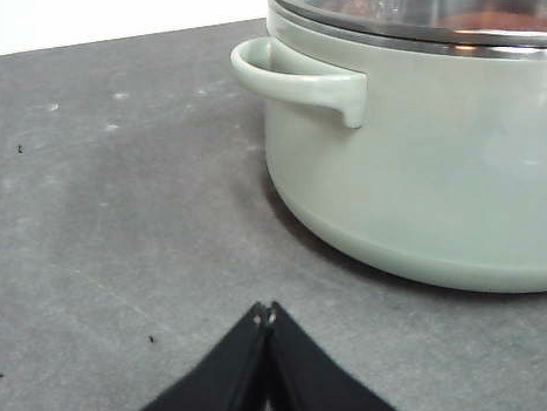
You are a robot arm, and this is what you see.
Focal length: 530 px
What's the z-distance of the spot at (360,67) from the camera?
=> 0.225 m
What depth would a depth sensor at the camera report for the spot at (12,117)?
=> 0.505 m
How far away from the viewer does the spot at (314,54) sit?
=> 0.242 m
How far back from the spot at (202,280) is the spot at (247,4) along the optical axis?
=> 0.443 m
